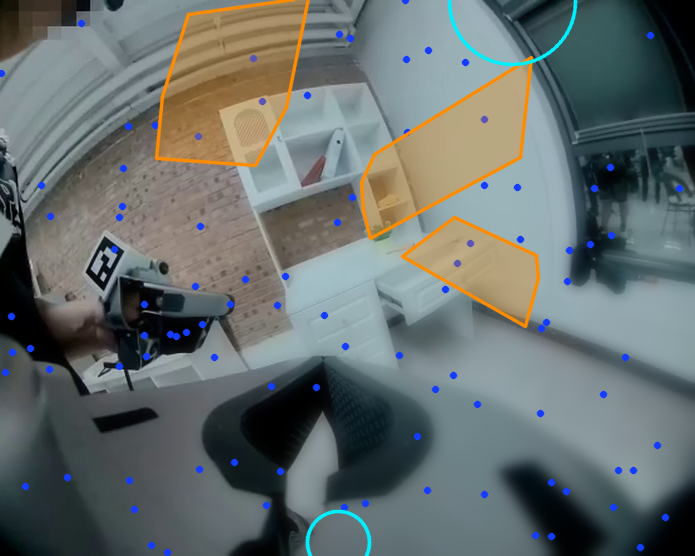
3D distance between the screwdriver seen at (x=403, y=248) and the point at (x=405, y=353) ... 0.79 m
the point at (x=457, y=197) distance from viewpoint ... 1.18 m
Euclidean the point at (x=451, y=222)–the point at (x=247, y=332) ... 1.79 m
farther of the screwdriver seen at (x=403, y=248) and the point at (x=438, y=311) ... the point at (x=438, y=311)
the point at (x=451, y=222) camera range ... 1.33 m
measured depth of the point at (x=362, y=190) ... 1.21 m
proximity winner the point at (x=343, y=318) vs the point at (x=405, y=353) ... the point at (x=343, y=318)
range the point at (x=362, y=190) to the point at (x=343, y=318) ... 0.87 m
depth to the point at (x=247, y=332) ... 1.33 m
